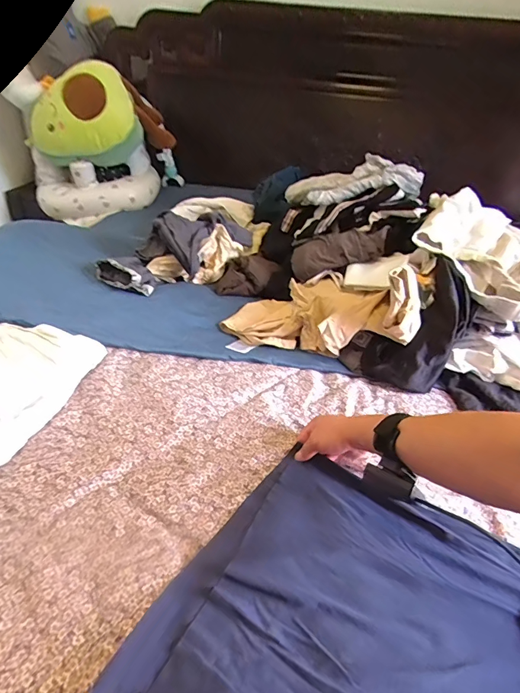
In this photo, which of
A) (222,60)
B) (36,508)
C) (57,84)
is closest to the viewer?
(36,508)

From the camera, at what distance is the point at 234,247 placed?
99.5cm

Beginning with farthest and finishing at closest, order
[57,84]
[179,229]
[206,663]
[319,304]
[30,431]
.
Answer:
[57,84] > [179,229] > [319,304] > [30,431] > [206,663]

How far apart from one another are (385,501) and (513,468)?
22.3 cm

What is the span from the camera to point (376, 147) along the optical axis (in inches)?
59.77

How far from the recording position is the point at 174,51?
1535mm

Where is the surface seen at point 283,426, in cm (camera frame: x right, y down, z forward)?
(3.9, 12.9, 66.0)

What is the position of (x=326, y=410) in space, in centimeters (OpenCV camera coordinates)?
(11.2, 10.8, 69.1)

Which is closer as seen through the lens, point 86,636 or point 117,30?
point 86,636

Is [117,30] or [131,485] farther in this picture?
[117,30]

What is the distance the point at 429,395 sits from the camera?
729 mm

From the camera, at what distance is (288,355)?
78.9cm

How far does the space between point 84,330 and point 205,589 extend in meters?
0.534

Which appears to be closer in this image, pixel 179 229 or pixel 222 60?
pixel 179 229

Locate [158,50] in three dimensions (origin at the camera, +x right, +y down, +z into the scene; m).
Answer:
(-0.386, -1.127, 1.546)

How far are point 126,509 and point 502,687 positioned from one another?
0.438m

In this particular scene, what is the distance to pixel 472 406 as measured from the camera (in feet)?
2.261

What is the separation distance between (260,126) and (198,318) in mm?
1104

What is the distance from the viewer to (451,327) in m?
0.692

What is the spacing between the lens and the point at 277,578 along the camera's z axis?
0.448 m

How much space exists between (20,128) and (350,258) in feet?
4.760

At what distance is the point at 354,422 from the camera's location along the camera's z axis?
1.786 feet

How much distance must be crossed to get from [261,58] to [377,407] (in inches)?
55.49
